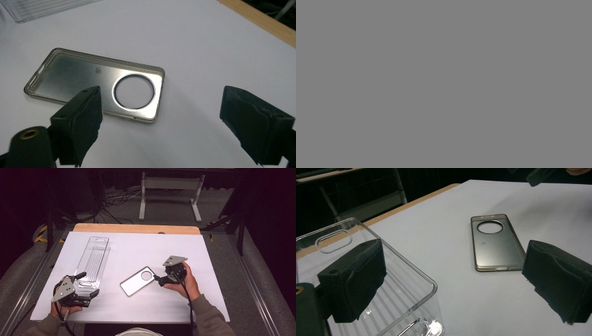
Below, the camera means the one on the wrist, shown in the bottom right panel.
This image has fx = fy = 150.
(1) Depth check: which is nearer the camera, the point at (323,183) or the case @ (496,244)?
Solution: case @ (496,244)
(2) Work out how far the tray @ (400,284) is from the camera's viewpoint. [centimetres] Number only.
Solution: 23.0
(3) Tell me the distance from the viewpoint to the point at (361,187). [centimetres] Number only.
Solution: 171.0
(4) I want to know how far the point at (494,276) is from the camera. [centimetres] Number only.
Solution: 21.9
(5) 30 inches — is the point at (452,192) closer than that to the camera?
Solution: yes
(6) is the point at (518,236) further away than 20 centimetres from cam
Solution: yes
